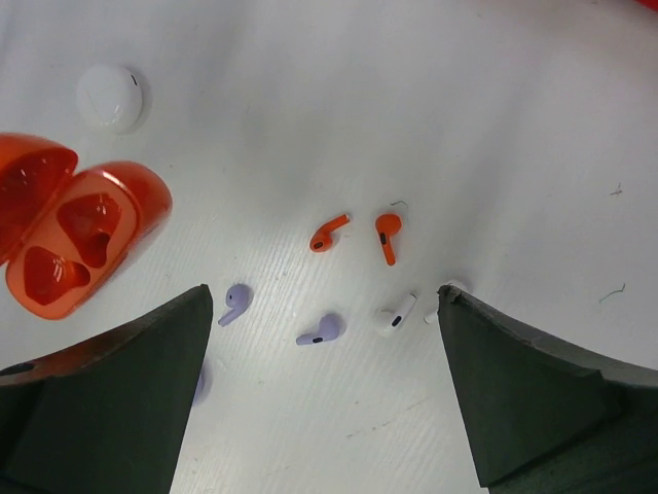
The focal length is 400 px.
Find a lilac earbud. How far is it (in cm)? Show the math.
Pixel: (239, 295)
Edge pixels: (232, 321), (242, 284)
Apparent size = √((242 − 232)² + (321 − 284)²) = 38 px
Real size ≈ 2.8 cm
Distance from the camera = focal length × real size ÷ apparent size = 400 × 2.8 ÷ 38 = 29.5 cm
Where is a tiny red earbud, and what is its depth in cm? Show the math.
Pixel: (321, 242)
Edge pixels: (314, 251), (340, 216)
Apparent size = √((340 − 314)² + (251 − 216)²) = 44 px
Real size ≈ 2.8 cm
Distance from the camera = focal length × real size ÷ apparent size = 400 × 2.8 ÷ 44 = 25.5 cm
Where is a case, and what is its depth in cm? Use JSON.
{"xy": [72, 226], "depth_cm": 9.2}
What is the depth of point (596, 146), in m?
0.230
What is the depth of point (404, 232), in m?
0.258
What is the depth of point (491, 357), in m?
0.101
